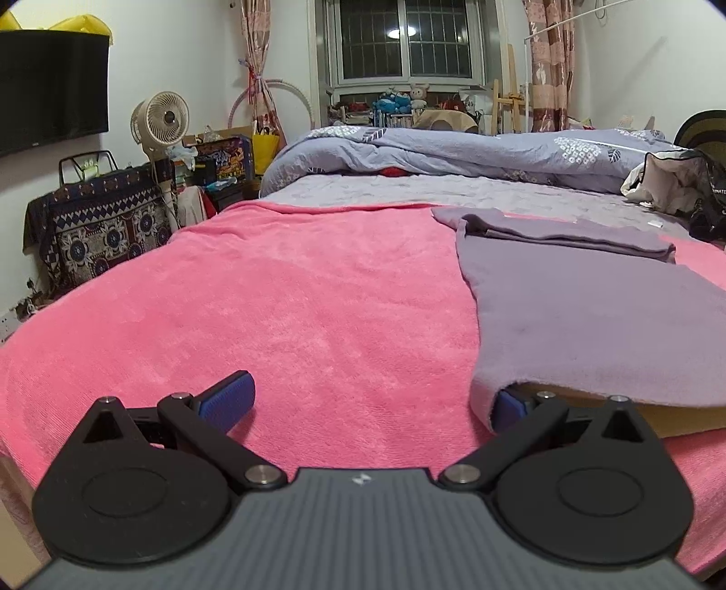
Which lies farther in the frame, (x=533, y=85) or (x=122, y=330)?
(x=533, y=85)

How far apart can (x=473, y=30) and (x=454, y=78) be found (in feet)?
1.92

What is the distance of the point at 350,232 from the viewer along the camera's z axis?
1.484 feet

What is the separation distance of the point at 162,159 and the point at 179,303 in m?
1.40

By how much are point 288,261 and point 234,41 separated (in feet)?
8.93

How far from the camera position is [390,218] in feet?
1.73

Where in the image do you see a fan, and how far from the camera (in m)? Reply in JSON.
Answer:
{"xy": [160, 119], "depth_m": 1.085}

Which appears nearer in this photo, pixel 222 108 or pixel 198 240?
pixel 198 240

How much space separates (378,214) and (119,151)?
155.9 centimetres

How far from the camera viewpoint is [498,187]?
35.86 inches

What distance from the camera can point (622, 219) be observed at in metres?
0.65

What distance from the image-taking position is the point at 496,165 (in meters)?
1.03

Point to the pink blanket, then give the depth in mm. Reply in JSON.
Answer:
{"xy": [295, 309], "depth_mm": 249}

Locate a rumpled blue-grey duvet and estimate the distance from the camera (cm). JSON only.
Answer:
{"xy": [477, 152], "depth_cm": 102.7}

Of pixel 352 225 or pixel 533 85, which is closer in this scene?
pixel 352 225

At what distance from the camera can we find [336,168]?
3.515ft

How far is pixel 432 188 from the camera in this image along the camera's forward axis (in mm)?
836

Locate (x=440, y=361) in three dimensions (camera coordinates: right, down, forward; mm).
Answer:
(43, 38, 190)

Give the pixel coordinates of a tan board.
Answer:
(672, 415)

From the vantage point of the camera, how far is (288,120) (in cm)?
232.8

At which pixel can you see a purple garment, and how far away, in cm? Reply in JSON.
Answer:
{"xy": [586, 313], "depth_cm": 22.5}

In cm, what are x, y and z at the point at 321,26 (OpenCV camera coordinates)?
(-38.3, -231.6, 224.1)
